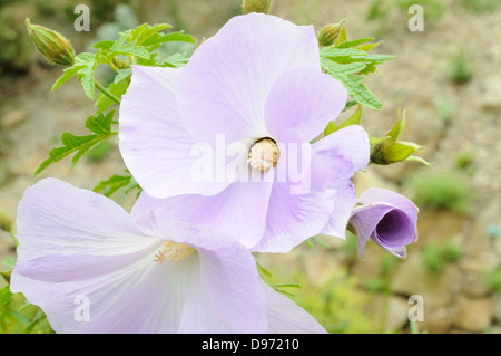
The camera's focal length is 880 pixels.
**is the rolled purple petal located at [384, 221] over 5 cm wide**
no

**Looking at the unopened flower bud located at [394, 146], how wide is it?**
about 1.2 cm

